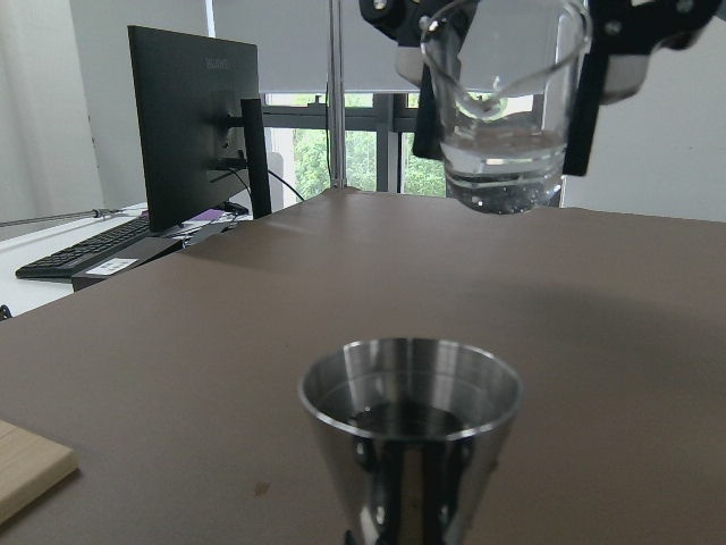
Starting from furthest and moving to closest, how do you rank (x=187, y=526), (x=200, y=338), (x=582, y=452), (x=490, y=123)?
1. (x=200, y=338)
2. (x=582, y=452)
3. (x=187, y=526)
4. (x=490, y=123)

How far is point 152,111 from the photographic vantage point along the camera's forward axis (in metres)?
0.826

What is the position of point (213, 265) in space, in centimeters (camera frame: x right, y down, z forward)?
(-23.2, -1.6, 81.8)

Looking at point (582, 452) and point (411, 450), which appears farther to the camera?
point (582, 452)

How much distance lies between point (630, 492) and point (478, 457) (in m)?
0.334

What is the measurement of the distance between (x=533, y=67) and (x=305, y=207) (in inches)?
41.32

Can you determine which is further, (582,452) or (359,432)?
(582,452)

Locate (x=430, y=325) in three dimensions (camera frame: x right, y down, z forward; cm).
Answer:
(7.8, 5.8, 61.7)

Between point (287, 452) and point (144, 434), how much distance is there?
0.401 feet

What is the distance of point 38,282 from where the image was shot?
101.8 cm

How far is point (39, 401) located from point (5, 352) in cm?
12.8

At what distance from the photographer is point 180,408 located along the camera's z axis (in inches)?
18.31

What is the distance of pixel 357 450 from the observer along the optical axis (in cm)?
10.1

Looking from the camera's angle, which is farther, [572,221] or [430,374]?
[572,221]

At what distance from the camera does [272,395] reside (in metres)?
0.483

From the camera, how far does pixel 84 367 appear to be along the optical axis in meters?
0.533

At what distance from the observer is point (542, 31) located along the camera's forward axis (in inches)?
6.06

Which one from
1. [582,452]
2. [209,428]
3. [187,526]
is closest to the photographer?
[187,526]

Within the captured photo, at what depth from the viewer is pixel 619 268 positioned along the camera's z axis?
2.605 feet

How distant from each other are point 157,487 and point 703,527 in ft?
1.207

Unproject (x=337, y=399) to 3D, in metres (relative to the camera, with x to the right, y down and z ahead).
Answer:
(-0.006, 0.030, 0.129)

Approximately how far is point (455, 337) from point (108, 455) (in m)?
0.357

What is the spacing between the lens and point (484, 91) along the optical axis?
0.160 metres
